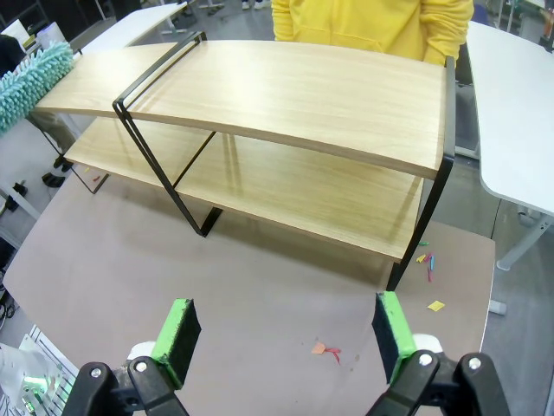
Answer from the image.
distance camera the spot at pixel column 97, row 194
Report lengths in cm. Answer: Approximately 80.0 cm.
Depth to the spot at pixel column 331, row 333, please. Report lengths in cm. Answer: Approximately 51.6 cm.
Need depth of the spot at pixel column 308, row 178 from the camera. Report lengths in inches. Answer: Approximately 19.8 in.
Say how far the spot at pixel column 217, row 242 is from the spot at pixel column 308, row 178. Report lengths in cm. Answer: Approximately 26.0 cm.
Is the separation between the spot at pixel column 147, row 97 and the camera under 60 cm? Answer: Yes.
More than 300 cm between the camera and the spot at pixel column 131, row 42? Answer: No.
